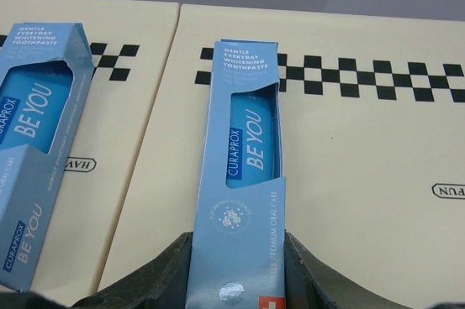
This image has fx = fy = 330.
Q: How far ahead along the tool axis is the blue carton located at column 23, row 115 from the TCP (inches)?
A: Looks like 2.4 in.
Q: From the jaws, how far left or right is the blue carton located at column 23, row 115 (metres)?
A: Should be 0.112 m to the left.
